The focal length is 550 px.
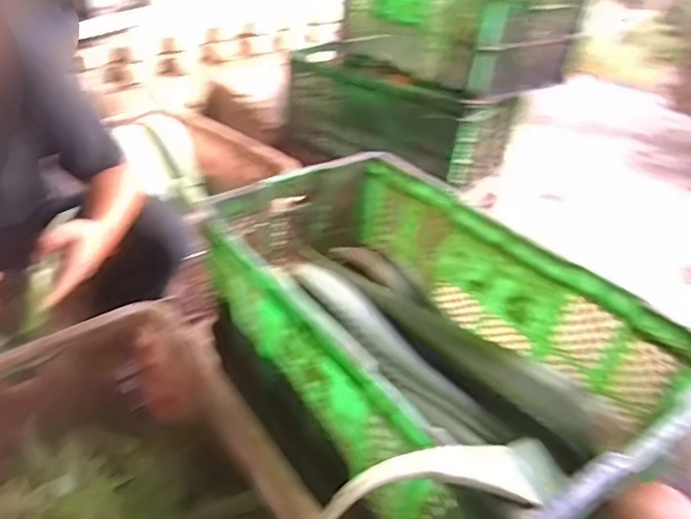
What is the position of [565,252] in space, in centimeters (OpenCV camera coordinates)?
(92.7, -3.3, 253.7)

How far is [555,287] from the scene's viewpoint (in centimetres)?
89.2

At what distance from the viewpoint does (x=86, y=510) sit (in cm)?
70.1

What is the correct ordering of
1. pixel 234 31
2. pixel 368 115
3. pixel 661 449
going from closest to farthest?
pixel 661 449, pixel 368 115, pixel 234 31

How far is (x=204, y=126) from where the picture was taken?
1.668 meters

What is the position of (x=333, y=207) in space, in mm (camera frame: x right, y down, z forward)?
(-27, -96, 1019)

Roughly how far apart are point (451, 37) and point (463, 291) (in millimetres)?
762

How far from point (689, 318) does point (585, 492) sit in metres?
2.342

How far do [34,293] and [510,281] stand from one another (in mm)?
722

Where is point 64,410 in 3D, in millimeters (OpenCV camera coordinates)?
(-544, 291, 1007)

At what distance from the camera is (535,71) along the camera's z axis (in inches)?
57.83

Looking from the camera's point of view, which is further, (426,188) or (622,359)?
(426,188)

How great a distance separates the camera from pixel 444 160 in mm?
1608

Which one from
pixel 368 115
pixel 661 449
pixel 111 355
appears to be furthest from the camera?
pixel 368 115

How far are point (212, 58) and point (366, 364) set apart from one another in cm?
213.1

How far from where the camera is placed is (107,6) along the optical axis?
2048mm

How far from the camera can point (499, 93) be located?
4.905 ft

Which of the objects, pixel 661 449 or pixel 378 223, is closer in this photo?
pixel 661 449

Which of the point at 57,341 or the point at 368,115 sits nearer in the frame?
the point at 57,341

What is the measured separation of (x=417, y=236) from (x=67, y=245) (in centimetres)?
61.0

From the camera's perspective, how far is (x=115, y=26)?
2071 millimetres

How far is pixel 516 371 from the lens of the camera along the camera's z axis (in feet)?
2.809

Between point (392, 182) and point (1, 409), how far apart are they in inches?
33.02
